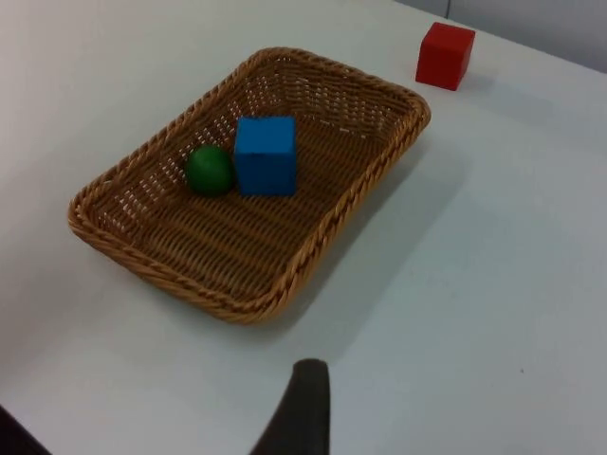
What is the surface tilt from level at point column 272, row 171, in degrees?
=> 87 degrees
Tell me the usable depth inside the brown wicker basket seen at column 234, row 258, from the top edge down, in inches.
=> 2.0 inches
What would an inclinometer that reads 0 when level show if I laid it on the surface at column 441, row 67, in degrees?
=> 89 degrees
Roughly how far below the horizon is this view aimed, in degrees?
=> 48 degrees
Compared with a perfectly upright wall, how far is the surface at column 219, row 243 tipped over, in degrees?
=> 90 degrees
